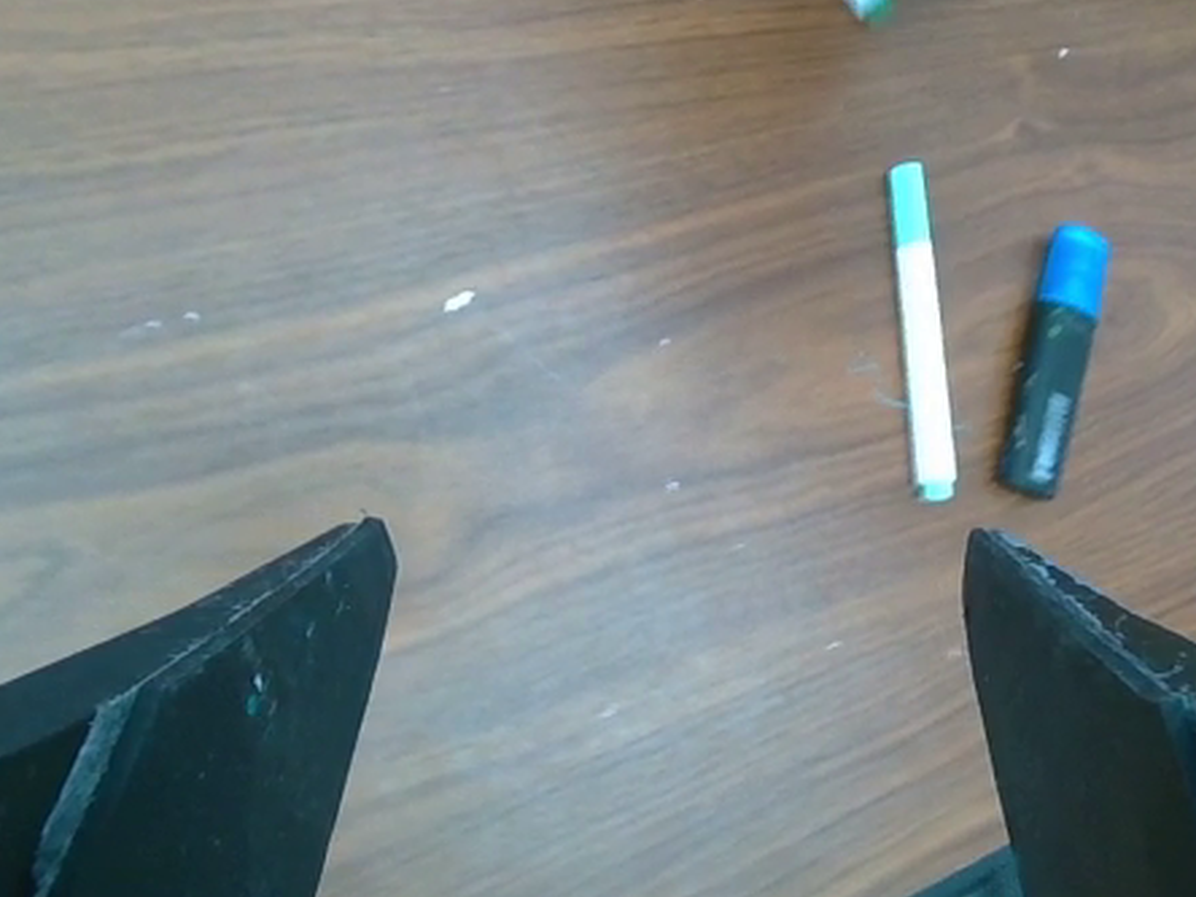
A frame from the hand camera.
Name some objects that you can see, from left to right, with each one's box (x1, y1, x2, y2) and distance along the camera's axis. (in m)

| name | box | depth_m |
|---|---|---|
| white marker with teal cap | [889, 162, 956, 501] | 0.375 |
| black marker with blue cap | [999, 224, 1110, 498] | 0.397 |

